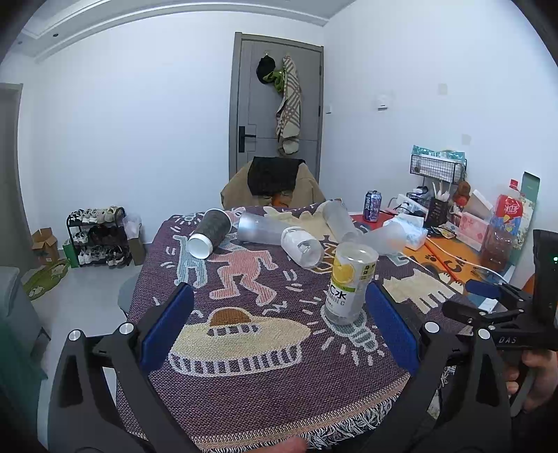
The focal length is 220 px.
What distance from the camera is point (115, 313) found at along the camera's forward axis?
1078mm

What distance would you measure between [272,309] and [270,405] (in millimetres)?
174

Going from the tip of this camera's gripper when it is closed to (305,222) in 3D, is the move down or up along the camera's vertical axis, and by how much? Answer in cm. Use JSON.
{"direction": "up", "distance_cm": 3.6}

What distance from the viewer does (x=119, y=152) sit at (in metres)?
1.441

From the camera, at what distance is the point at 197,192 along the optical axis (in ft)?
6.014

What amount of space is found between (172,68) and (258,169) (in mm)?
1319

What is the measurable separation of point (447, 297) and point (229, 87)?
199.8 cm

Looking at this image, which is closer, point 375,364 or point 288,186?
point 375,364

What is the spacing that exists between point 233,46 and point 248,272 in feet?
6.539

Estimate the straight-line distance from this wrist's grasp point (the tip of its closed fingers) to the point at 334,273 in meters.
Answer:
0.184

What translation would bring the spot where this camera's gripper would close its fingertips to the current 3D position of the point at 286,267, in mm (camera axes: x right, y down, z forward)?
(18, 66, 347)

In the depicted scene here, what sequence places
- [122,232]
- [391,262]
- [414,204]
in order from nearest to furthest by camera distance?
[391,262]
[414,204]
[122,232]

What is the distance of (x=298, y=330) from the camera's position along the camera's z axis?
0.308m

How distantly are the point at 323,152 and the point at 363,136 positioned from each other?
618 millimetres

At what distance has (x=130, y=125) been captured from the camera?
1.395m

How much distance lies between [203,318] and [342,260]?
0.788 feet

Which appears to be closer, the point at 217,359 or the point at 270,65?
the point at 217,359

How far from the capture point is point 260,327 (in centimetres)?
30.9

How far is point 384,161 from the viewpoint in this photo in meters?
1.267

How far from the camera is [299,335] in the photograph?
29.9cm

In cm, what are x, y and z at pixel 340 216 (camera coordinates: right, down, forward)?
(19.0, -2.0, 63.7)

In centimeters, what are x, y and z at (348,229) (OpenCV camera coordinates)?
(19.3, 1.6, 57.5)

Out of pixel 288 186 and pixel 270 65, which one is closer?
pixel 288 186

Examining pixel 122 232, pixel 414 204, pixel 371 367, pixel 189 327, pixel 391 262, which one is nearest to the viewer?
pixel 371 367

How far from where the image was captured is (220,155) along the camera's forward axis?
1781 mm

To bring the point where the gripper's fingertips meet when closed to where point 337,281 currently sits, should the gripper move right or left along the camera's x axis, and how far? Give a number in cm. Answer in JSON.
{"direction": "right", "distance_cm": 8.3}

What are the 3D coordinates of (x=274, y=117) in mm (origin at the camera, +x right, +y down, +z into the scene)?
(-38, -964, 1797)
